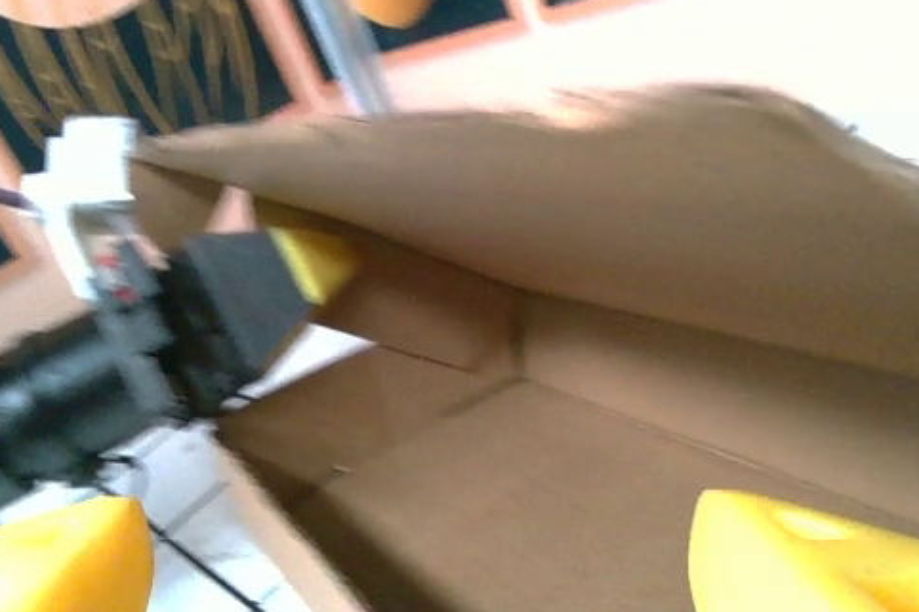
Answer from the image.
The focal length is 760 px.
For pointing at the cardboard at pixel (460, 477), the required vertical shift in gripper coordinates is down.
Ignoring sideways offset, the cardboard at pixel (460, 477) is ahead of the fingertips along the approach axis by 17.0 cm.
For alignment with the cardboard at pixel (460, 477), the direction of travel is right.
